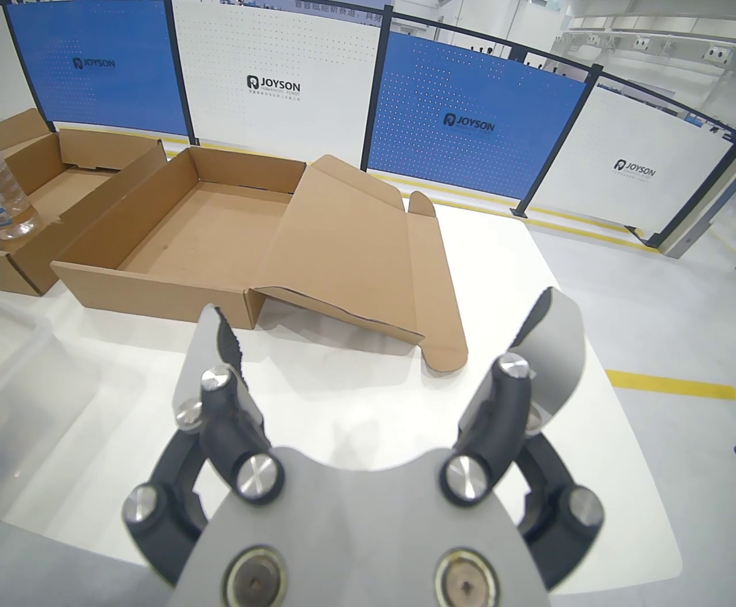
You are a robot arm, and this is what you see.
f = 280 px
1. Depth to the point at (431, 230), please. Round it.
Approx. 52 centimeters.
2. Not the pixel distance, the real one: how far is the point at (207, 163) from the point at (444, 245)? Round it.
Approx. 46 centimeters.
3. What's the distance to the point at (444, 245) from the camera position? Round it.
Approx. 49 centimeters.
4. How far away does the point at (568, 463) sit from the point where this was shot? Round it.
Approx. 27 centimeters.
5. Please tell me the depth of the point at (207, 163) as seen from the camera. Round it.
Approx. 49 centimeters.
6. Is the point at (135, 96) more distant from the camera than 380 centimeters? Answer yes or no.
No.
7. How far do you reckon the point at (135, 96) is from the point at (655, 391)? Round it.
Approx. 398 centimeters.
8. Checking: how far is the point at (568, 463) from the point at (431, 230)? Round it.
Approx. 39 centimeters.
